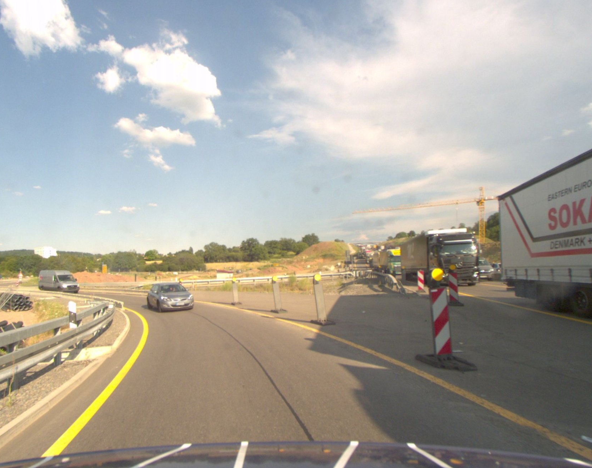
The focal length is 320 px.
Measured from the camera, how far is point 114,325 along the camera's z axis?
1138 centimetres

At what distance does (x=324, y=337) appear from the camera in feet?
27.3

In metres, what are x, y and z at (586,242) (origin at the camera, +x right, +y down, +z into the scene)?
(6.71, 0.29, 8.98)

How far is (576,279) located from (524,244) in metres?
2.75

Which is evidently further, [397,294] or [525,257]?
[397,294]

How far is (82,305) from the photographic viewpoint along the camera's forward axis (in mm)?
20868

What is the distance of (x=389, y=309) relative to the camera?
13.4m

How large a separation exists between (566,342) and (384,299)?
9924 millimetres

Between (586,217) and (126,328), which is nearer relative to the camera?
(586,217)

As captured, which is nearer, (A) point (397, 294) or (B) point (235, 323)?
(B) point (235, 323)

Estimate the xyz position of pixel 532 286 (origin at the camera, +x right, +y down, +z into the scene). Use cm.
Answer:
(719, 172, 1136)

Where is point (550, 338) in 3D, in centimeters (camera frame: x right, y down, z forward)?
(534, 230, 773)

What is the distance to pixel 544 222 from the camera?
35.4ft

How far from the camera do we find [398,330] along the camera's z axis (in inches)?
357

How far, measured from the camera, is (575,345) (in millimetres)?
7080

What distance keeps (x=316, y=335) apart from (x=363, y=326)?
6.18 ft

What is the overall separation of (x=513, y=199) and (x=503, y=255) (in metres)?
2.09

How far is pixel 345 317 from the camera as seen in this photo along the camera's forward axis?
38.6 ft

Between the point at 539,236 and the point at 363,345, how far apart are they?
7062 millimetres

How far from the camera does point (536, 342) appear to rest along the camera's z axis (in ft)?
24.2

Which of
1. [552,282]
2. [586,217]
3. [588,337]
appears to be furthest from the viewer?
[552,282]

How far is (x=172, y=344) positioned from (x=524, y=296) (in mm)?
11574

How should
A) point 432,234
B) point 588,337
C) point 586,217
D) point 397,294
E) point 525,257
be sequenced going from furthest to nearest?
point 432,234 > point 397,294 > point 525,257 > point 586,217 > point 588,337
